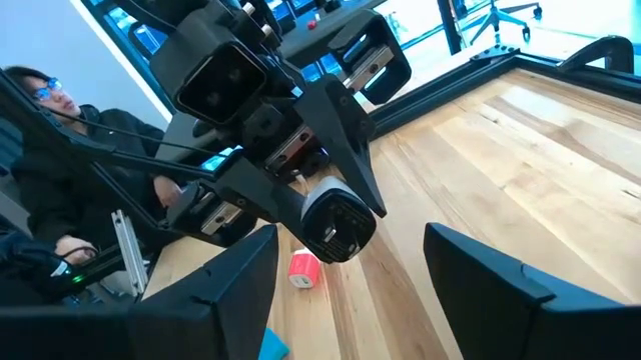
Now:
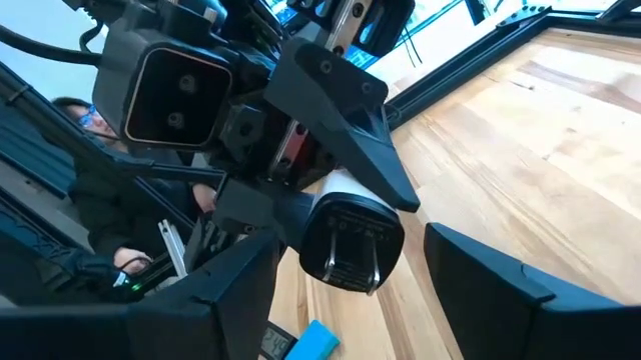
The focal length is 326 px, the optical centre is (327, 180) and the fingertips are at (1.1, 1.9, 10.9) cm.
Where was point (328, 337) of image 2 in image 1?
[278, 345]
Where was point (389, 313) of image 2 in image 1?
[341, 325]
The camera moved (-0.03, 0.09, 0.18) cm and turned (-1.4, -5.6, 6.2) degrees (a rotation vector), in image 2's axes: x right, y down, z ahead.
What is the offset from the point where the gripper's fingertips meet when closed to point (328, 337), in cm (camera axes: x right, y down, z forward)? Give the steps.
Same point in image 1: (278, 345)
Lens distortion: small
With the camera's turn undone = (278, 345) rotated by (1.4, 5.6, -6.2) degrees = (328, 337)
Disparity in x = 328 - 328 = 0 px, too small to triangulate
Depth by eye ≈ 32.0 cm
Right of the camera ≈ 0.1 cm
Down from the camera ≈ 15.6 cm
Offset = (right, down, depth) - fingertips = (0.1, 15.6, 32.0) - (1.1, 1.9, 10.9) = (-1.0, 13.7, 21.1) cm
If I closed now, would that point be between the fingertips? no
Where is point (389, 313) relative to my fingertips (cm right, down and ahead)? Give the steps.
Same point in image 1: (341, 325)
Lens distortion: small
With the camera's turn undone = (341, 325) rotated by (1.4, 5.6, -6.2) degrees = (388, 313)
Disparity in x = 388 - 389 = -1 px, too small to triangulate
Depth by eye ≈ 31.7 cm
Right of the camera = (x - centre x) · depth / focal length = (389 - 327) · 31.7 / 326 = 6.0 cm
Down from the camera = (y - centre y) · depth / focal length = (313 - 180) · 31.7 / 326 = 12.9 cm
Offset = (right, down, depth) - fingertips = (6.0, 12.9, 31.7) - (1.1, 1.9, 10.9) = (4.9, 11.0, 20.8) cm
If I closed now, would that point be between the fingertips? no
